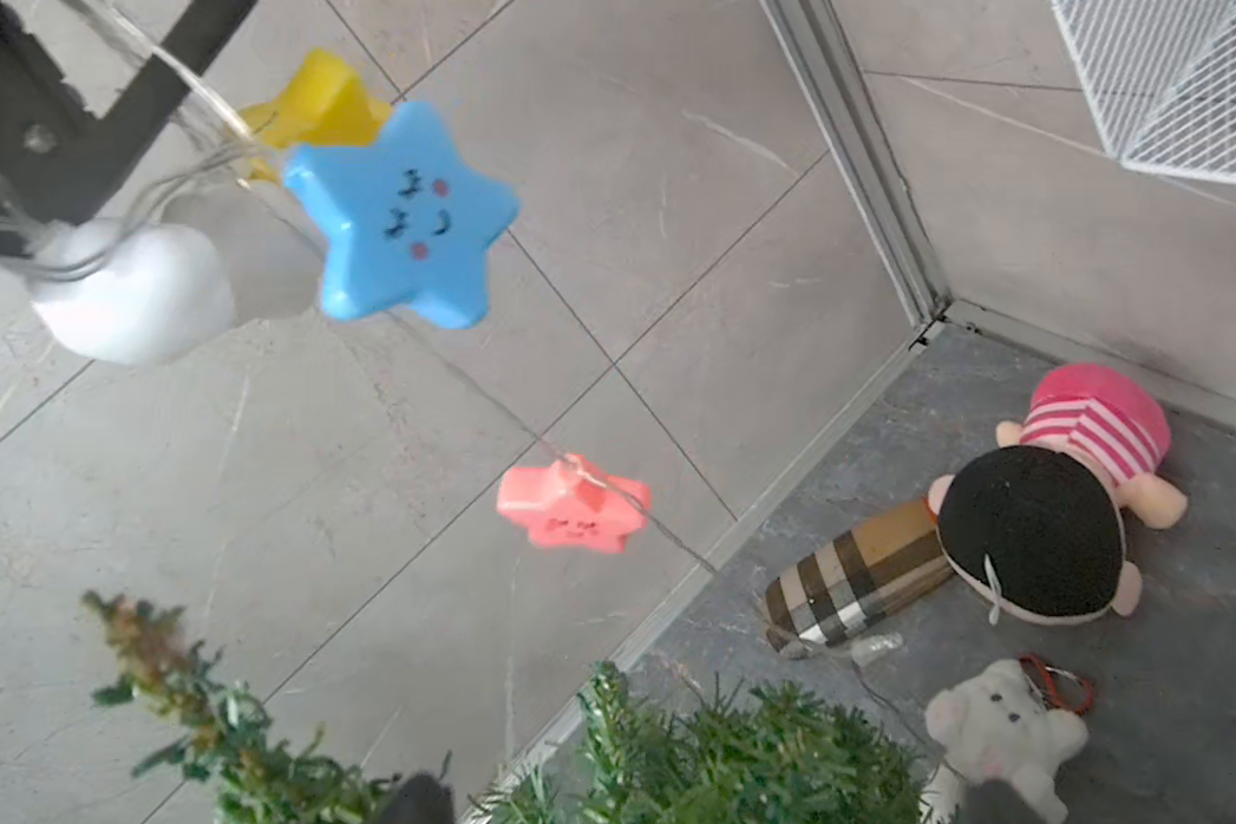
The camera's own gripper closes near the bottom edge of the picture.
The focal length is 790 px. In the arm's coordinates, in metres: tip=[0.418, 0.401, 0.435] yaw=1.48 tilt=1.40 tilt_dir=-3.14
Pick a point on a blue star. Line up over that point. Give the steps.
Blue star: pixel (406, 213)
Spot straight below the gripper: below the image
Gap right in the image ~ -0.074 m
Gap up in the image ~ 0.143 m
Image right, in the arm's axes = (cos(yaw), sin(yaw)) = (cos(1.48), sin(1.48)) = (0.091, 0.996)
Image up, in the arm's axes = (-sin(yaw), cos(yaw)) = (-0.996, 0.091)
Move = gap right * image right + gap up * image up = -0.074 * (0.091, 0.996) + 0.143 * (-0.996, 0.091) = (-0.149, -0.061) m
New position = tip + move = (0.418, 0.401) + (-0.149, -0.061) = (0.269, 0.340) m
Length of the move = sqrt((-0.149)**2 + (-0.061)**2) = 0.161 m
Lined up before moving (within 0.02 m)? 0.161 >= 0.02, so no
